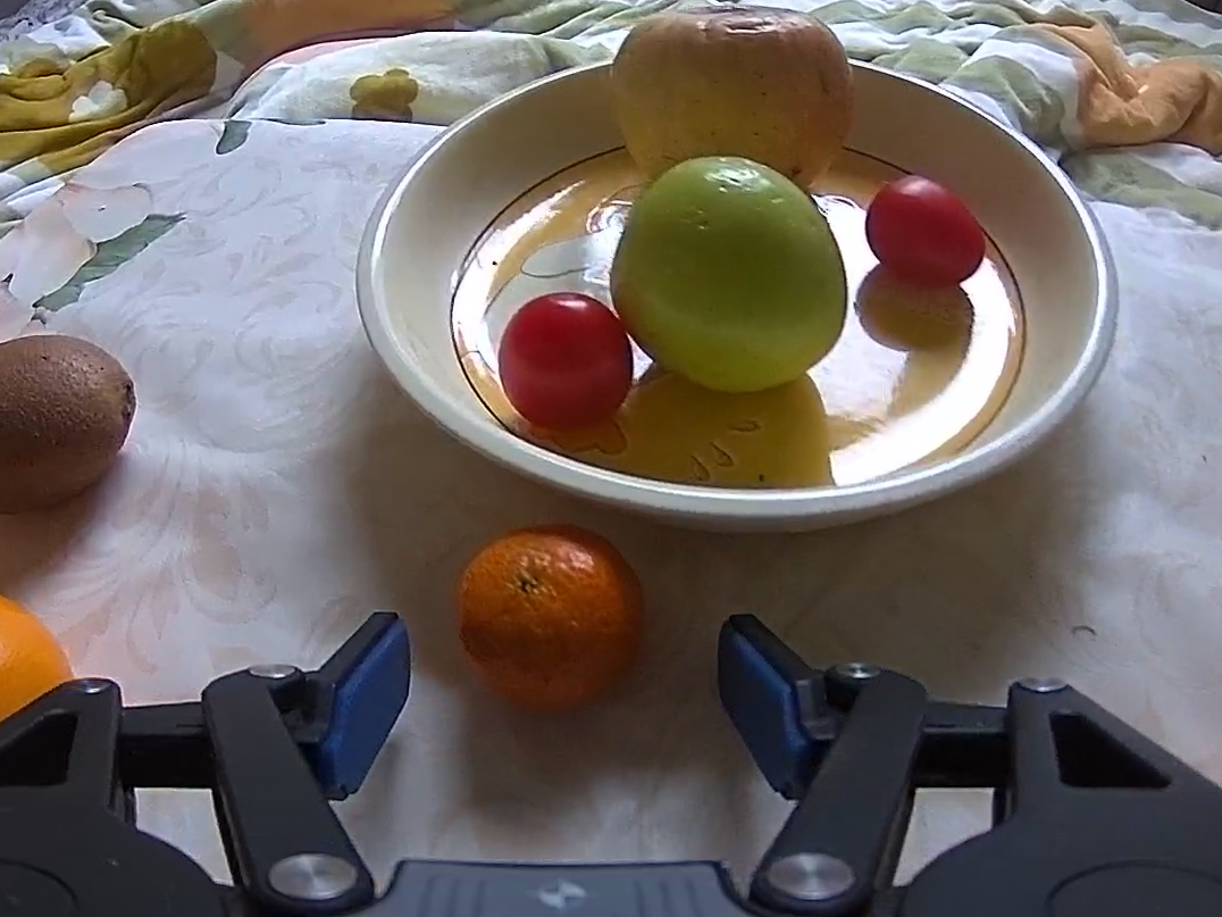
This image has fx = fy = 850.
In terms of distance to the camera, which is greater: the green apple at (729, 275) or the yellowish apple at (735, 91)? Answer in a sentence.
Between the green apple at (729, 275) and the yellowish apple at (735, 91), the object deeper in the scene is the yellowish apple.

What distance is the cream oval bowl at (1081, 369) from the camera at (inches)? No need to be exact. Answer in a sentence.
The estimated depth of the cream oval bowl at (1081, 369) from the camera is 6 inches.

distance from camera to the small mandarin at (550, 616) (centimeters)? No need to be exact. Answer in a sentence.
The distance from the camera to the small mandarin at (550, 616) is 15 centimeters.

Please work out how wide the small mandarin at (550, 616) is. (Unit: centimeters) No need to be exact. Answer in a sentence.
The small mandarin at (550, 616) is roughly 3 centimeters across.

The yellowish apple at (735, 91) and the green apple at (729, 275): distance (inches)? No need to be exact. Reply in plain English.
Straight-line distance, the yellowish apple at (735, 91) to the green apple at (729, 275): 3 inches.

